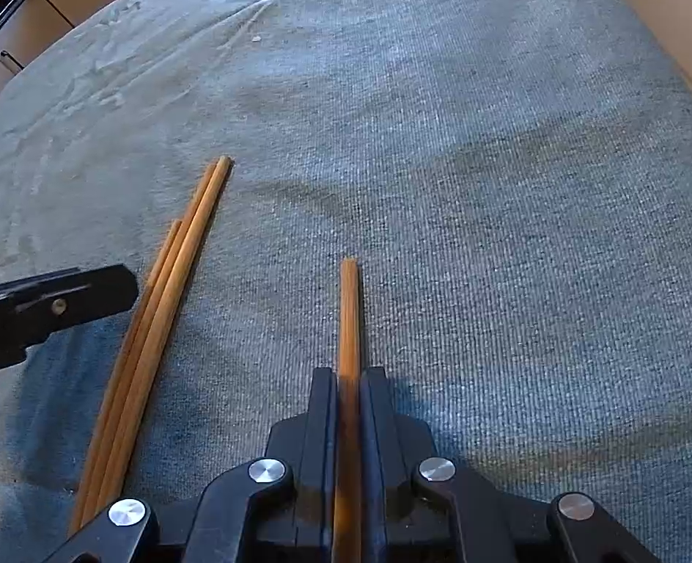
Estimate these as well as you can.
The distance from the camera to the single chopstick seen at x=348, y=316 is 13.8cm.
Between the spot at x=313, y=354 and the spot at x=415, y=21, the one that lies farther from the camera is the spot at x=415, y=21.
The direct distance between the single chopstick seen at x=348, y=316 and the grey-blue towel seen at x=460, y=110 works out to 8.9cm.
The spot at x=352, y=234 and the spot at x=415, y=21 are 11.9cm apart.
